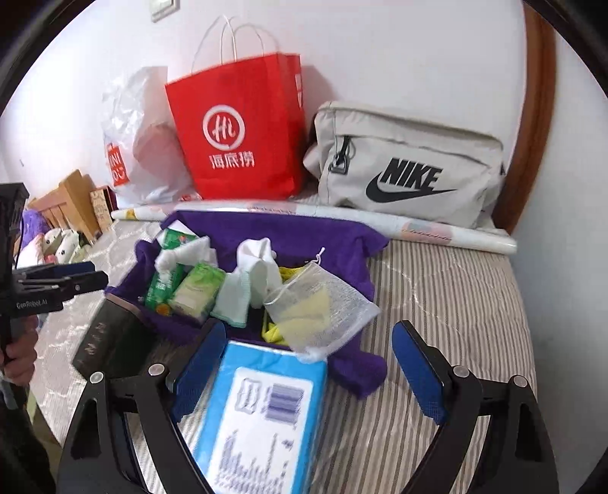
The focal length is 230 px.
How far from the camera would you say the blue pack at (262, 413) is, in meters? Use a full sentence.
The distance between the lens and the blue pack at (262, 413) is 0.146 meters.

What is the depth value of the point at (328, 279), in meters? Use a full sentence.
Relative to the camera, the point at (328, 279) sits at a depth of 0.246 meters.

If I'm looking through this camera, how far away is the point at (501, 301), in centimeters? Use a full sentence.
The distance from the camera to the point at (501, 301) is 25.5 centimeters.

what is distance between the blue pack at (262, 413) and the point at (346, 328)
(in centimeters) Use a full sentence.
Taking depth into account, the blue pack at (262, 413) and the point at (346, 328) are 10.0 centimeters apart.

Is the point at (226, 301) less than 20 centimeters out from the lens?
Nope

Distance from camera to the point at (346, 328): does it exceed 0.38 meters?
Nope

